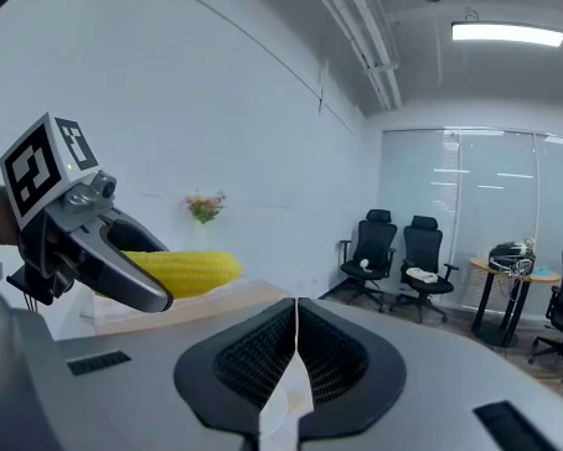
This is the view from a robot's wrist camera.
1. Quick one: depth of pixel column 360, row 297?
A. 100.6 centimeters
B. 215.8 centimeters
B.
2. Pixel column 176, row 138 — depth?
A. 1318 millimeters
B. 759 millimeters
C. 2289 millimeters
B.
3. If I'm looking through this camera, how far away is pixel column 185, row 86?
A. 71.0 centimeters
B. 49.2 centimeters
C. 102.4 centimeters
A.
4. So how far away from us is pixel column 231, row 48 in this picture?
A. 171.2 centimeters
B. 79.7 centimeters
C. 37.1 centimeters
B.
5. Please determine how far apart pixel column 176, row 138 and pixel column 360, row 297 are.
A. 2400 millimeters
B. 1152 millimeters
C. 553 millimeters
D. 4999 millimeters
A.
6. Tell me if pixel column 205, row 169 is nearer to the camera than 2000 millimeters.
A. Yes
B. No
A.
